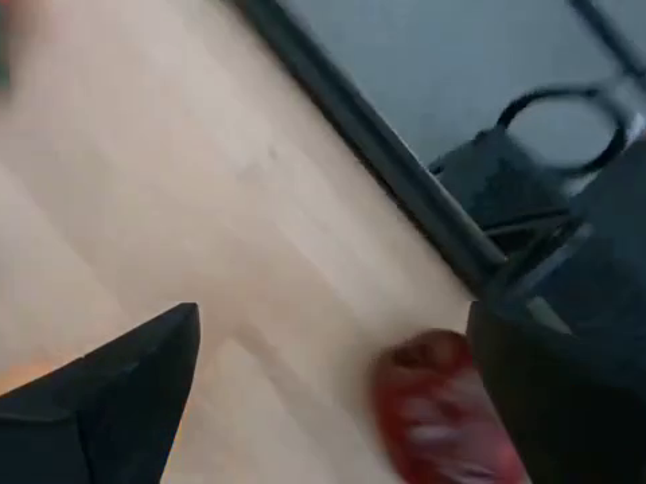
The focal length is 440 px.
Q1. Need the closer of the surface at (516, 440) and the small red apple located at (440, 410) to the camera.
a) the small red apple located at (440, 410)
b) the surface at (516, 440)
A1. b

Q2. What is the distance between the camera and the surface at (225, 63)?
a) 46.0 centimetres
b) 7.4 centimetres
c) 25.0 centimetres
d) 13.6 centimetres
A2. c

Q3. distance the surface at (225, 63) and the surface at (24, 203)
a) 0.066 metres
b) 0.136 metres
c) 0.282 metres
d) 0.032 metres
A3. b

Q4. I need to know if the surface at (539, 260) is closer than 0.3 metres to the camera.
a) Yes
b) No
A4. a

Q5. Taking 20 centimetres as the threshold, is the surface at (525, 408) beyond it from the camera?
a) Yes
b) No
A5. b

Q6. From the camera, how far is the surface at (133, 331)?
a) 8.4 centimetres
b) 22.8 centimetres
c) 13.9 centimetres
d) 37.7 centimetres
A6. a

